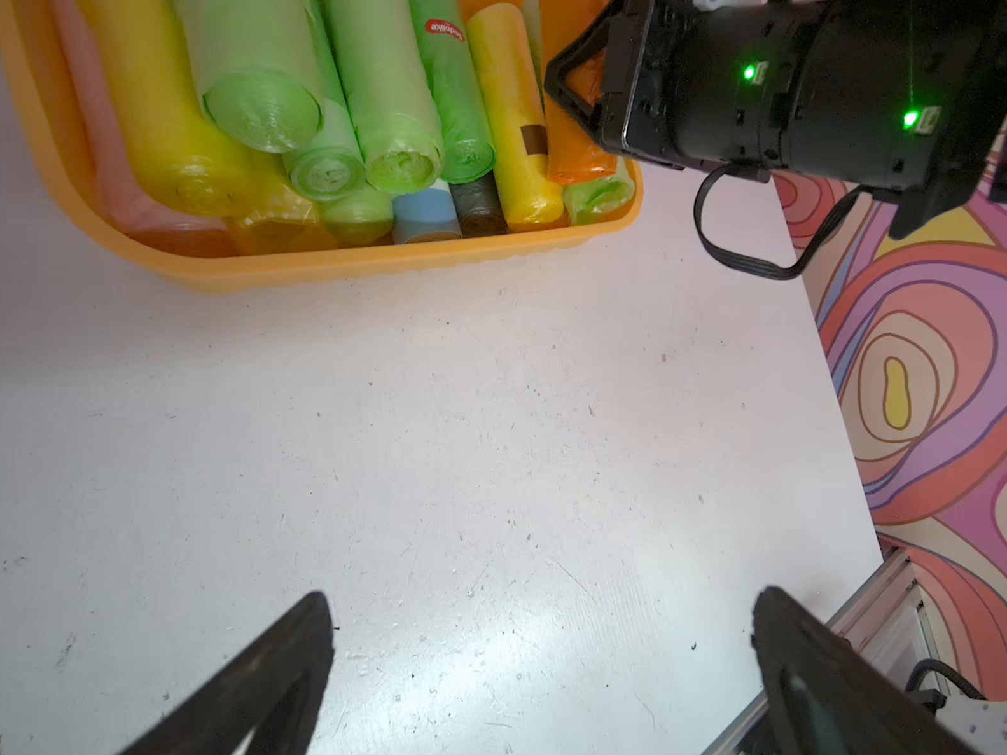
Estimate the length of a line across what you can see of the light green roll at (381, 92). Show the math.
Physical size ≈ 4.4 cm
Edge pixels: (347, 102), (426, 81)
Apparent size = sqrt((426 - 347)^2 + (102 - 81)^2) = 82 px
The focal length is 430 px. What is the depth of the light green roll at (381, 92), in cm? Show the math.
Depth = focal length * physical size / apparent size = 430 * 4.4 / 82 = 23.1 cm
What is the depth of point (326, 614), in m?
0.096
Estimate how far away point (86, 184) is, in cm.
19.1
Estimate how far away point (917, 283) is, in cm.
54.4
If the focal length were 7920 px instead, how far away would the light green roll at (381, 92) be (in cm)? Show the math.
Depth = focal length * physical size / apparent size = 7920 * 4.4 / 82 = 425.0 cm
